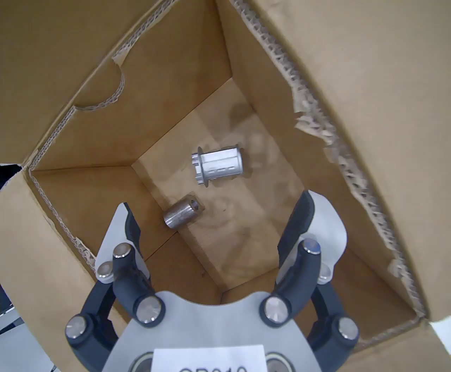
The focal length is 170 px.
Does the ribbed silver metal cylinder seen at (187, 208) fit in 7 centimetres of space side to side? Yep.
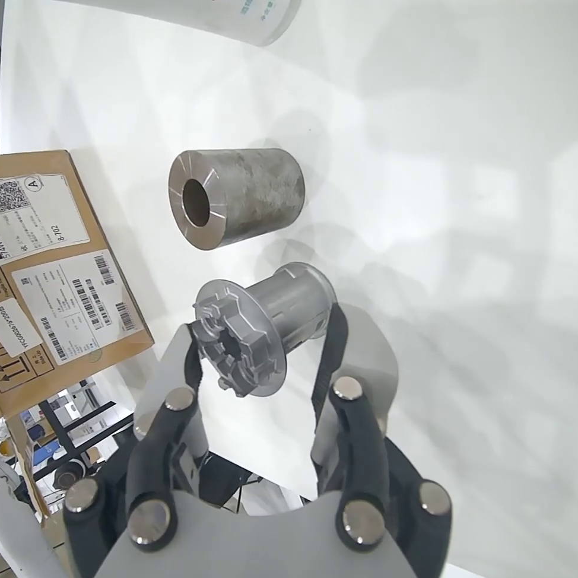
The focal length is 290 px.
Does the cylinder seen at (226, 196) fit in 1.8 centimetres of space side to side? Nope.
